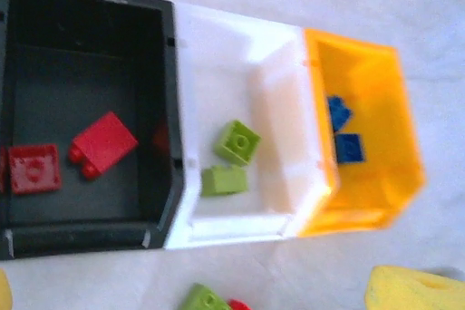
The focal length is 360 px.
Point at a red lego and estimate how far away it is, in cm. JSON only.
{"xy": [105, 141], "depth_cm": 26.5}
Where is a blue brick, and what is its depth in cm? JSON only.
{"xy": [347, 143], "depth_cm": 37.4}
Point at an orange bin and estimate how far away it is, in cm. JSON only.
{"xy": [351, 69], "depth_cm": 37.0}
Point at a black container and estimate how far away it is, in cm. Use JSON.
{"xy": [79, 53], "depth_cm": 30.7}
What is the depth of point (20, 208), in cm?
26.2
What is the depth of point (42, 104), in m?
0.286
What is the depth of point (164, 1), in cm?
26.1
